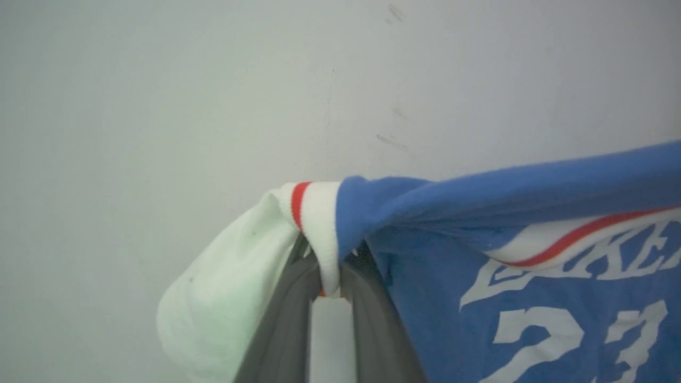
Depth estimate for the spot at (548, 28), please.
0.200m
The spot at (204, 166) is how far from the camera?
0.232m
Check: the pale wall located at (213, 106) nearer than 0.09m to camera? Write 1 for yes and 0 for no.
0
What's the depth to the spot at (566, 81)?
0.227m
The spot at (479, 99) and the spot at (184, 254): which of them is farther from the lens?
the spot at (184, 254)
what is distance of the spot at (339, 128) to the camera
0.223m
Any idea how far the pale wall located at (213, 106) is from the spot at (548, 28)?
0.273m
